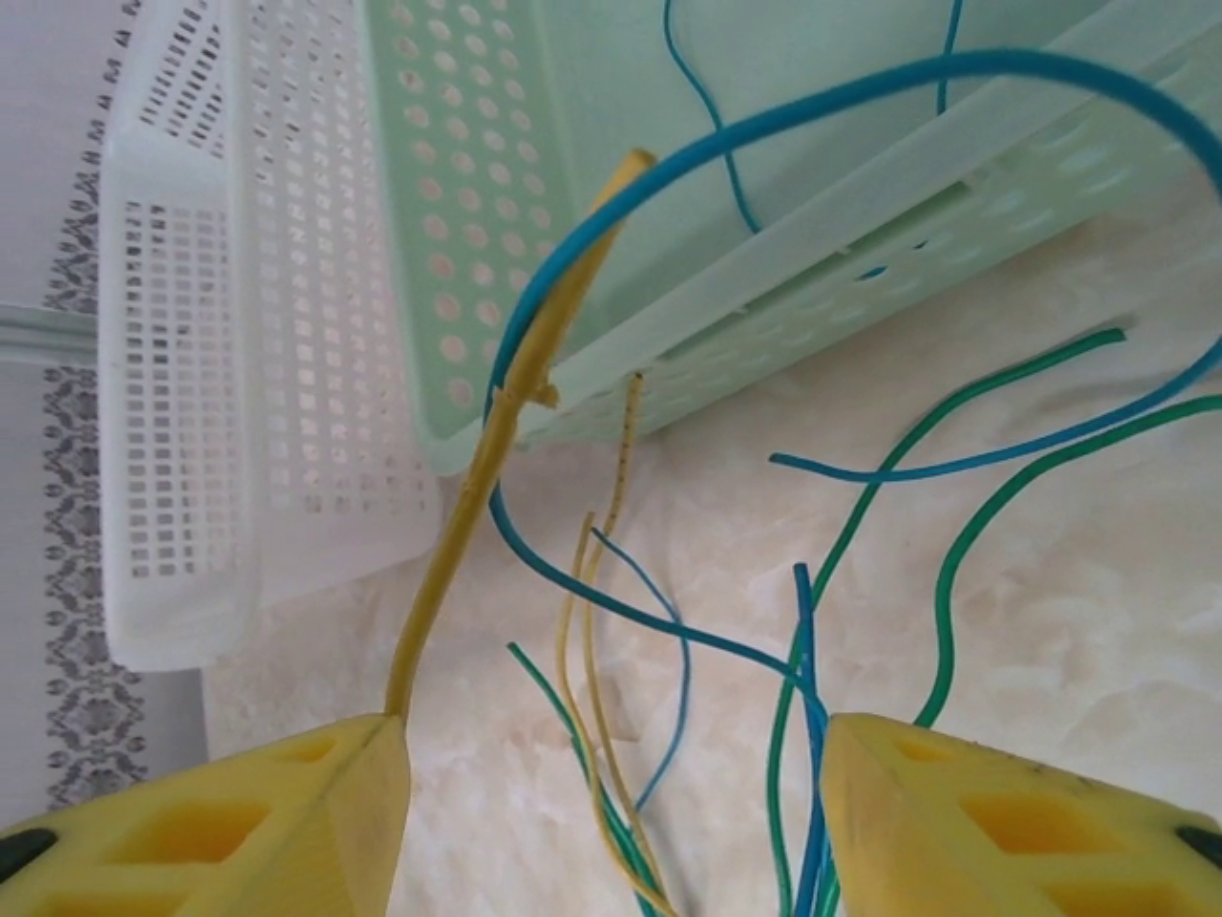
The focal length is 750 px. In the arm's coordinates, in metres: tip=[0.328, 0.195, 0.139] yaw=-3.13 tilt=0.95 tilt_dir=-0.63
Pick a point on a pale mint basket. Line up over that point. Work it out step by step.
Pale mint basket: pixel (510, 104)
Going straight down, the gripper lands at: (1012, 635)
Error right in the image ≈ -0.165 m
Error up in the image ≈ 0.188 m
Image right, in the arm's axes = (cos(yaw), sin(yaw)) = (cos(-3.13), sin(-3.13)) = (-1.000, -0.012)
Image up, in the arm's axes = (-sin(yaw), cos(yaw)) = (0.012, -1.000)
Move = error right × image right + error up × image up = -0.165 × (-1.000, -0.012) + 0.188 × (0.012, -1.000) = (0.167, -0.186) m
New position = tip + move = (0.328, 0.195) + (0.167, -0.186) = (0.495, 0.009) m
Distance to move = √(0.167² + (-0.186)²) = 0.250 m
Lined up before moving (within 0.02 m)? 0.250 ≥ 0.02, so no
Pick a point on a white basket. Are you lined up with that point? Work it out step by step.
White basket: pixel (264, 478)
Going straight down, the gripper lands at: (1012, 635)
Error right in the image ≈ -0.216 m
Error up in the image ≈ 0.043 m
Image right, in the arm's axes = (cos(yaw), sin(yaw)) = (cos(-3.13), sin(-3.13)) = (-1.000, -0.012)
Image up, in the arm's axes = (-sin(yaw), cos(yaw)) = (0.012, -1.000)
Move = error right × image right + error up × image up = -0.216 × (-1.000, -0.012) + 0.043 × (0.012, -1.000) = (0.217, -0.040) m
New position = tip + move = (0.328, 0.195) + (0.217, -0.040) = (0.545, 0.155) m
Distance to move = √(0.217² + (-0.040)²) = 0.221 m
Lined up (within 0.02 m)? 0.221 ≥ 0.02, so no
